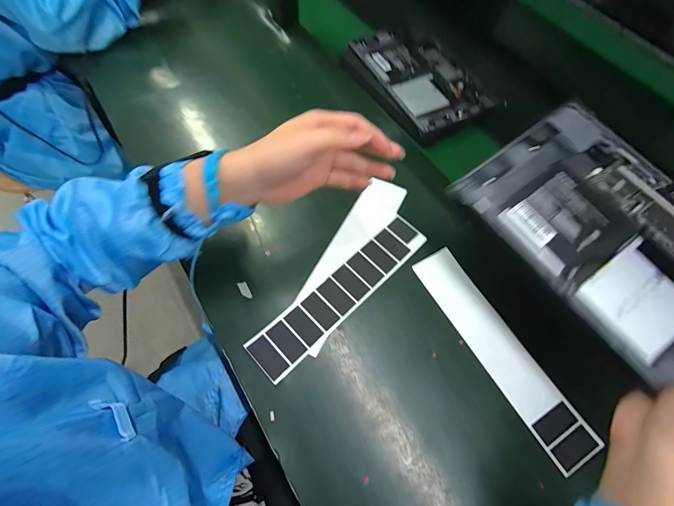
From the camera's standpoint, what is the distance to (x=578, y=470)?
1.113ft

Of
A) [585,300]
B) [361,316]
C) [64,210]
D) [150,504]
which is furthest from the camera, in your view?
[361,316]

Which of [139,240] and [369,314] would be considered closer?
[139,240]

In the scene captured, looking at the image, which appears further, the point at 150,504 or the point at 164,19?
the point at 164,19

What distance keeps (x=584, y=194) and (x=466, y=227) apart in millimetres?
151

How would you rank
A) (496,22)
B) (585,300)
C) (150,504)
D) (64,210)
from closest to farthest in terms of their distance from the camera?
(150,504) < (585,300) < (64,210) < (496,22)

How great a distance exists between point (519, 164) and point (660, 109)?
0.712m

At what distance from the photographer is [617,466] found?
0.811 ft

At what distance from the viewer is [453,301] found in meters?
0.463

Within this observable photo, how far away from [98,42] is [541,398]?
864mm

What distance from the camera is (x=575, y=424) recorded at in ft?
1.185

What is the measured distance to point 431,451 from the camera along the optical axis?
1.147ft

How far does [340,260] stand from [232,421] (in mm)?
293

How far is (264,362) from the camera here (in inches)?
14.67

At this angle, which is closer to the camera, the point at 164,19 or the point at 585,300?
the point at 585,300

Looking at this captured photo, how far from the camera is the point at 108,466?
0.217m

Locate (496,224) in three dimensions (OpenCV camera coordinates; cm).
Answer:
(14.8, -2.7, 30.6)

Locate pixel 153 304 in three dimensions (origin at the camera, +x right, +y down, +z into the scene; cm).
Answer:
(-61.4, 17.3, 109.7)

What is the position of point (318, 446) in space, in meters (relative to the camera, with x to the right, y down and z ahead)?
(-0.019, 0.203, 0.345)

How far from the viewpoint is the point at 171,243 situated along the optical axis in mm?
330

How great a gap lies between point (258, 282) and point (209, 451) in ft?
0.626

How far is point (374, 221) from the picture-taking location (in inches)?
18.26

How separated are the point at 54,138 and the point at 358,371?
0.861 meters
